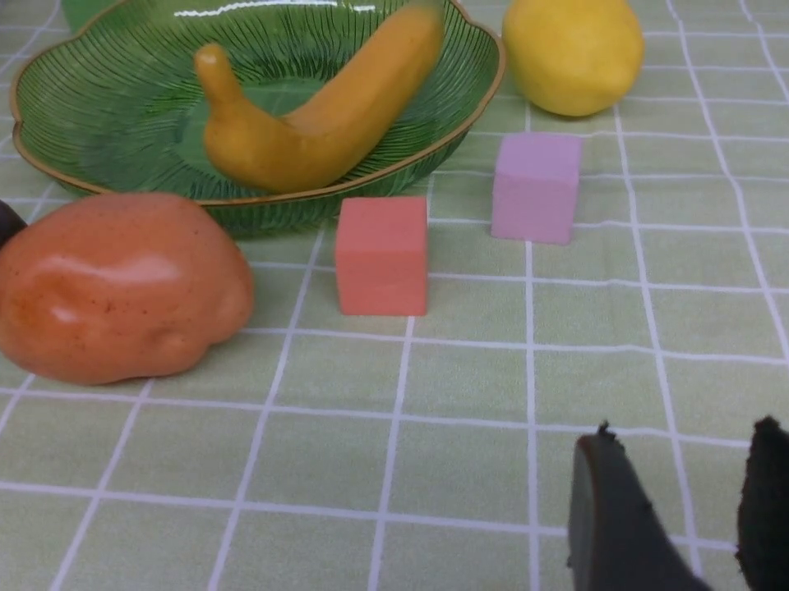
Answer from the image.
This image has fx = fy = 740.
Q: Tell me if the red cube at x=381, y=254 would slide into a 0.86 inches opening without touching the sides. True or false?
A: False.
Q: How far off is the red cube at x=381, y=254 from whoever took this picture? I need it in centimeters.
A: Around 27.9 centimeters.
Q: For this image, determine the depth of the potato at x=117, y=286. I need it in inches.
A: Around 10.0 inches.
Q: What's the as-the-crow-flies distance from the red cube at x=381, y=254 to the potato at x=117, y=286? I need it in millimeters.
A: Around 94 millimeters.
